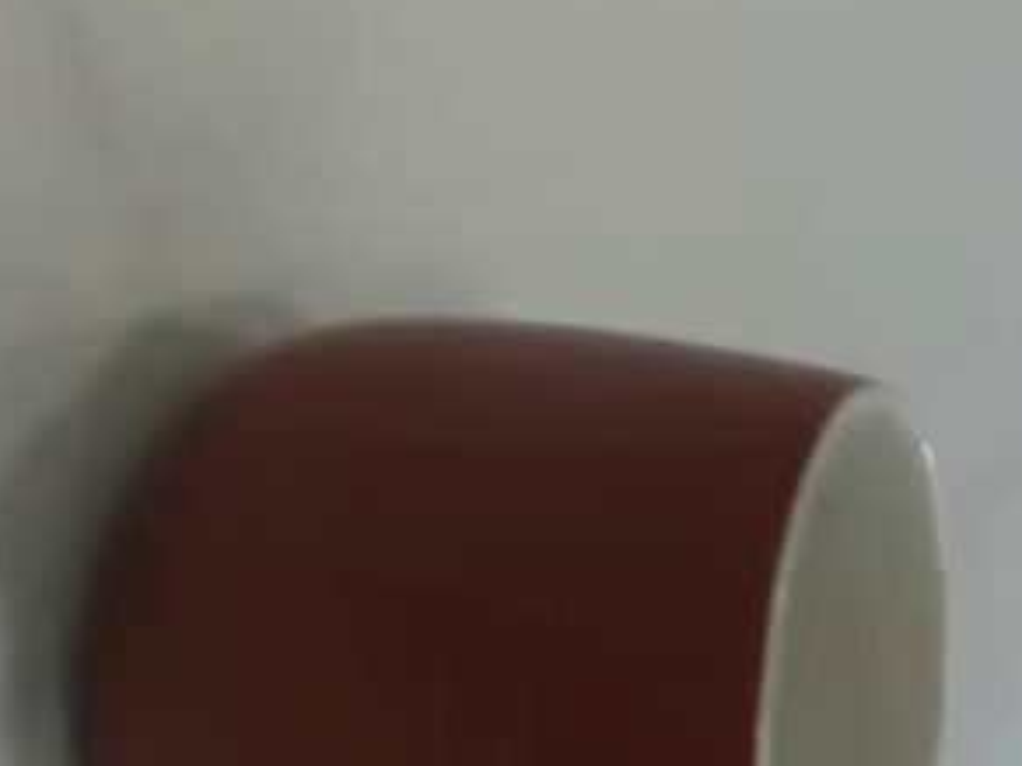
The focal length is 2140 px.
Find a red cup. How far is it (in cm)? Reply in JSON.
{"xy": [512, 652], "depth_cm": 21.5}
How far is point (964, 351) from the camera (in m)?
0.585
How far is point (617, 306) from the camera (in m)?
0.376
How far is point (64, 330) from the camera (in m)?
0.246
